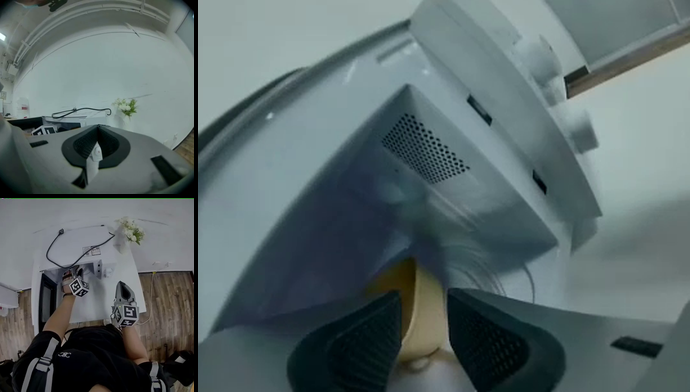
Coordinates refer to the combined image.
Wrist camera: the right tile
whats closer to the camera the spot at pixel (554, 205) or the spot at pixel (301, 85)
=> the spot at pixel (301, 85)
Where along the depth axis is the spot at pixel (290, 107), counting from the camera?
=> about 2.5 inches
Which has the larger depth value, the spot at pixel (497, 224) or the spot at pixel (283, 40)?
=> the spot at pixel (283, 40)
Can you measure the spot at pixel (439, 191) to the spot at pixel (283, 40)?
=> about 22.3 inches
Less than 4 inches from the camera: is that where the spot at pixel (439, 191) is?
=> no
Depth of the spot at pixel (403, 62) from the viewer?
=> about 4.2 inches
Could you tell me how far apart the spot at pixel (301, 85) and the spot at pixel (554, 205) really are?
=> about 7.6 inches
